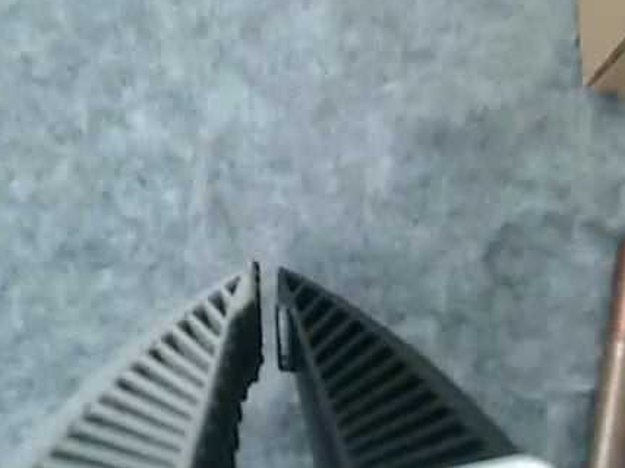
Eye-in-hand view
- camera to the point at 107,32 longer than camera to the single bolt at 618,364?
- yep
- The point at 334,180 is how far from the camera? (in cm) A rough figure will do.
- Looks like 17 centimetres.
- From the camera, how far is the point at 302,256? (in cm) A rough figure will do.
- The camera is 16 centimetres from the point at 302,256.
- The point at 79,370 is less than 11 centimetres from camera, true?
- nope
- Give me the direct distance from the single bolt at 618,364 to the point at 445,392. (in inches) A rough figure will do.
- About 3 inches apart.
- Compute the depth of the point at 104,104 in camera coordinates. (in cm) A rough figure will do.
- Maybe 17 centimetres.
